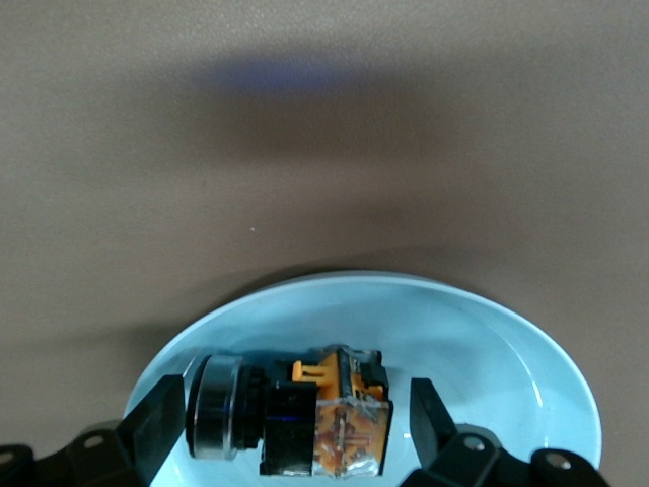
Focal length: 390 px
In the left-right direction, how far is the light blue plate seen at (487, 346) from the fingers? Round it.
right: 7cm
In the gripper's own frame, what's the up/down move from the current aim to the light blue plate seen at (487, 346)? Round it.
up: 2cm
Current distance from fingertips to the orange switch seen at (304, 416)? Round it.
4cm
